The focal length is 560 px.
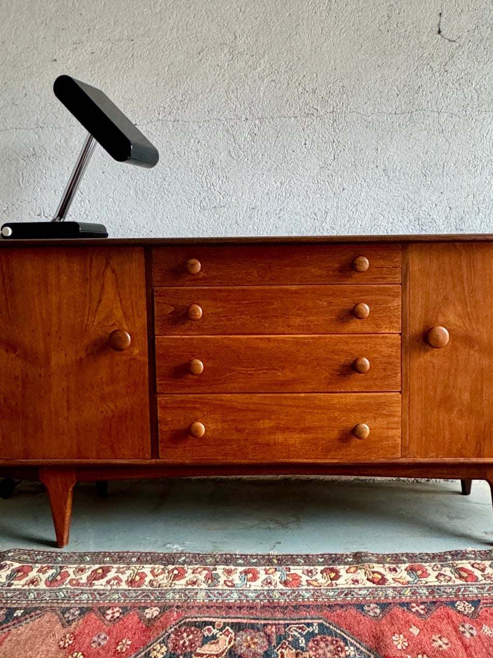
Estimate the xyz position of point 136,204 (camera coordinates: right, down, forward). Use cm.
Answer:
(-41, -47, 211)

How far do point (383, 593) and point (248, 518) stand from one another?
582 mm

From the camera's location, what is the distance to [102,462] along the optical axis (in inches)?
64.1

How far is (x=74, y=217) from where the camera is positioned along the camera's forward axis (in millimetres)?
2145

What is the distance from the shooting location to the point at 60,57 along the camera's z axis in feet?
6.83

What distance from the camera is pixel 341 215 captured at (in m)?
2.04

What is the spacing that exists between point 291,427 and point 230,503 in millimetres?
577

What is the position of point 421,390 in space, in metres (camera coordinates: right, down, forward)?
(0.48, 0.17, 1.51)

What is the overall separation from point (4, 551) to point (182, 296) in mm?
903

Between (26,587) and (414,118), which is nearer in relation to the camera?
(26,587)

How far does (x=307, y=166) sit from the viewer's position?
203cm

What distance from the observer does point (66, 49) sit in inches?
81.7

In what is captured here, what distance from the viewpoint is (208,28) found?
2.01m

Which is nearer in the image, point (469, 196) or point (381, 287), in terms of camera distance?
point (381, 287)

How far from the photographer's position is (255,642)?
4.05 ft

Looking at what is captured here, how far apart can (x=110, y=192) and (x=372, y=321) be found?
1150 mm

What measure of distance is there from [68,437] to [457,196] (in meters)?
1.54

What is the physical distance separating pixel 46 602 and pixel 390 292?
1.16m

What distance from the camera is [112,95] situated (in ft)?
6.81

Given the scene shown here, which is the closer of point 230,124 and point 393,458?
point 393,458

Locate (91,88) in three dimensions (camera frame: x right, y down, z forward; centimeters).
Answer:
(-47, -74, 172)
